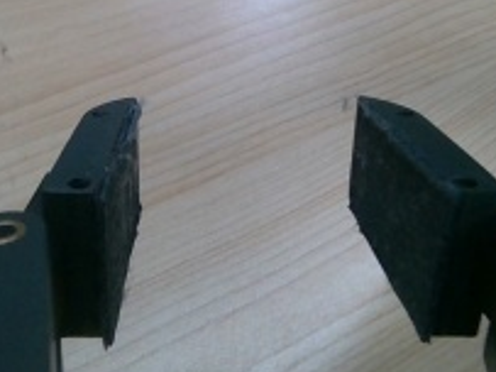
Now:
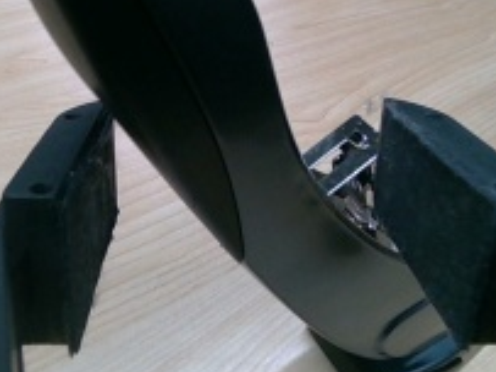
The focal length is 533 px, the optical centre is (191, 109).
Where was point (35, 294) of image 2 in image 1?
on the gripper
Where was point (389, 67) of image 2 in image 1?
out of view
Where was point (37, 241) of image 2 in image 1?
on the gripper
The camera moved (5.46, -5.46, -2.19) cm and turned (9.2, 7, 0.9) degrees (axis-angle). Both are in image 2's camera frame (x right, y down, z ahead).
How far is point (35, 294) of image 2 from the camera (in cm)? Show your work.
Same point in image 1: it moves with the camera, so can't triangulate
Estimated depth: about 7.4 cm
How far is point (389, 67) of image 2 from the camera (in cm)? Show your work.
Same point in image 1: out of view, so can't triangulate
Estimated depth: about 42.5 cm
